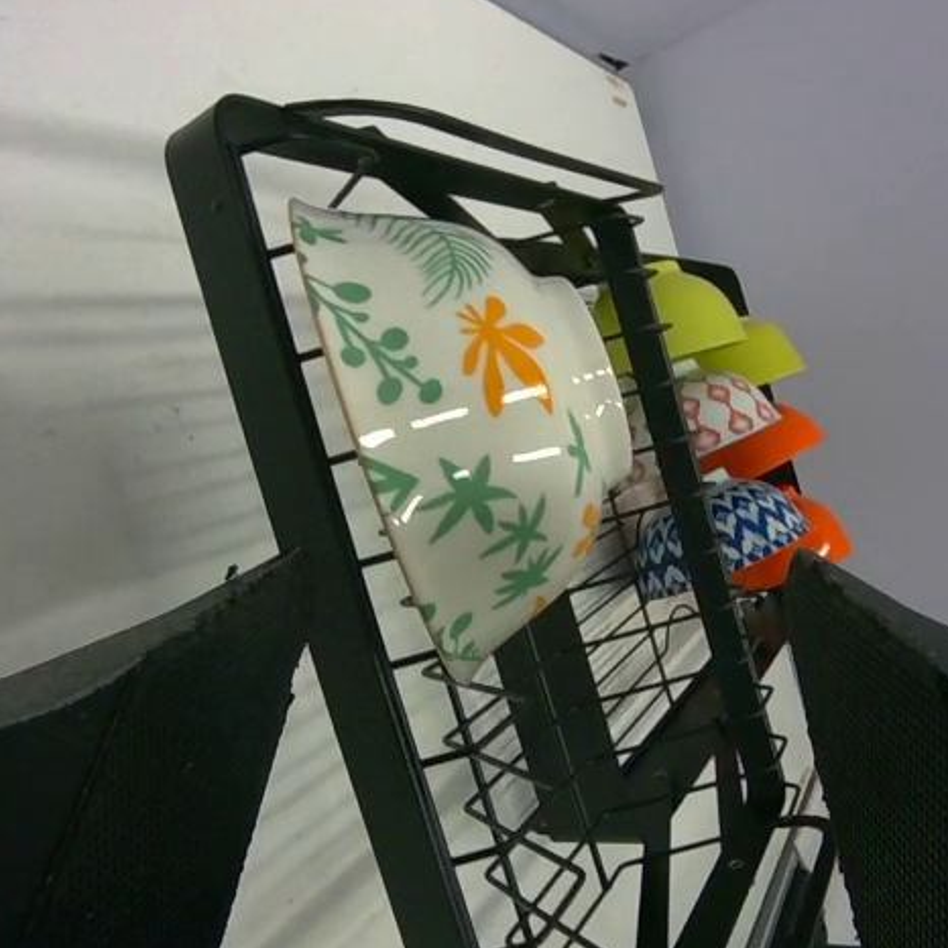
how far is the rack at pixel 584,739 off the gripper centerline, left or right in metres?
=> 0.010 m right.
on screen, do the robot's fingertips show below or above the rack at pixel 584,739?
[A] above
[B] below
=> [A] above
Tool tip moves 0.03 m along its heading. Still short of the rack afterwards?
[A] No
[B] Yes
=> [B] Yes
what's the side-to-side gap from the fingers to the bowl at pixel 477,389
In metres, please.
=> 0.012 m left.
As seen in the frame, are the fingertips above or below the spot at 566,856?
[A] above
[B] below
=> [A] above
